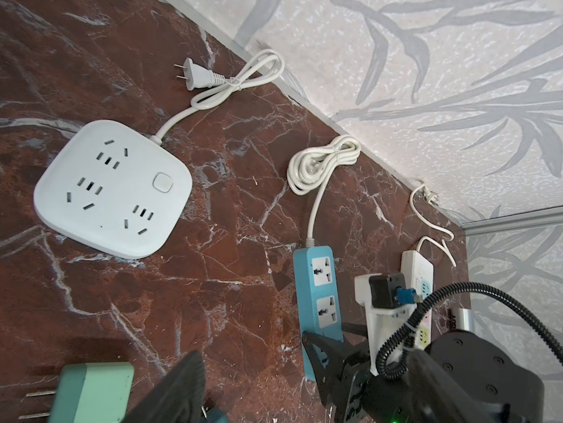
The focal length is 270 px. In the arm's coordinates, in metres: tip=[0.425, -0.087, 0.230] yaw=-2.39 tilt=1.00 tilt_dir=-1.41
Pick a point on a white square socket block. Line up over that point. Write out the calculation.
White square socket block: pixel (113, 188)
Where the gripper would land: (150, 329)
Error right in the picture ≈ -0.052 m
Error up in the picture ≈ 0.109 m
Picture right, in the arm's axes = (cos(yaw), sin(yaw)) = (cos(-2.39), sin(-2.39)) = (-0.731, -0.683)
Picture up, in the arm's axes = (-sin(yaw), cos(yaw)) = (0.683, -0.731)
Move = error right × picture right + error up × picture up = -0.052 × (-0.731, -0.683) + 0.109 × (0.683, -0.731) = (0.112, -0.044) m
New position = tip + move = (0.425, -0.087) + (0.112, -0.044) = (0.537, -0.131) m
Length of the move = √(0.112² + (-0.044)²) = 0.120 m
Lined up already (within 0.02 m)? 0.120 ≥ 0.02, so no
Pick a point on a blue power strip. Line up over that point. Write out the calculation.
Blue power strip: pixel (312, 261)
Where the gripper would land: (150, 329)
Error right in the picture ≈ 0.163 m
Error up in the picture ≈ 0.069 m
Picture right, in the arm's axes = (cos(yaw), sin(yaw)) = (cos(-2.39), sin(-2.39)) = (-0.731, -0.683)
Picture up, in the arm's axes = (-sin(yaw), cos(yaw)) = (0.683, -0.731)
Move = error right × picture right + error up × picture up = 0.163 × (-0.731, -0.683) + 0.069 × (0.683, -0.731) = (-0.072, -0.162) m
New position = tip + move = (0.425, -0.087) + (-0.072, -0.162) = (0.353, -0.249) m
Length of the move = √((-0.072)² + (-0.162)²) = 0.177 m
Lined up already (within 0.02 m)? 0.177 ≥ 0.02, so no
